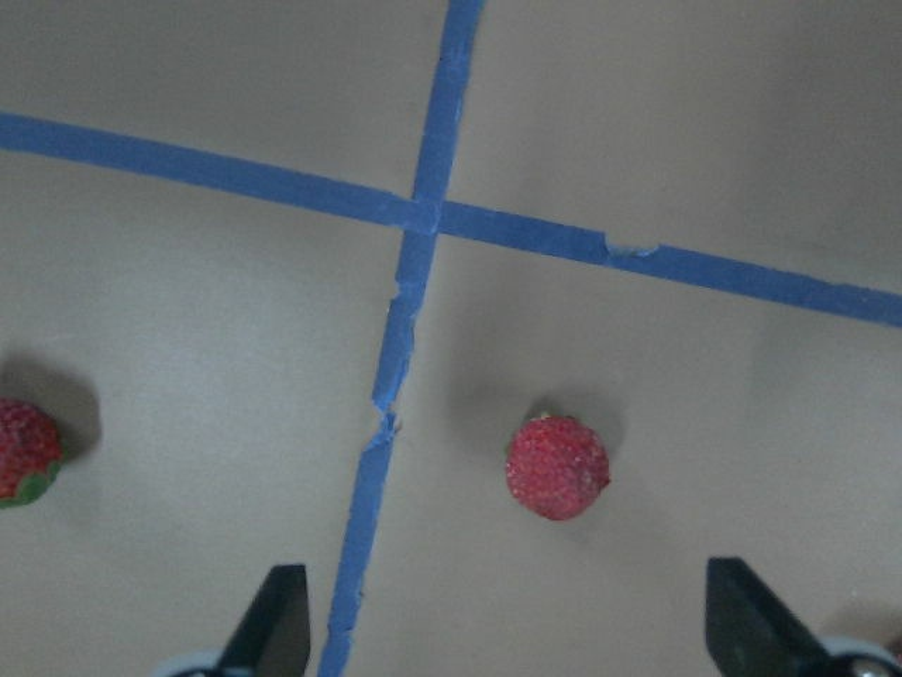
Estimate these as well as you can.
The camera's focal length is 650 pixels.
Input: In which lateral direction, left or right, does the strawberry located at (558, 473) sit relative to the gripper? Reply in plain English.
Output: Measured against the claw, the strawberry located at (558, 473) lies right.
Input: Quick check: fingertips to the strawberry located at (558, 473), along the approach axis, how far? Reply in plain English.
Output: In the gripper's forward direction, the gap from the tips to the strawberry located at (558, 473) measures 0.023 m.
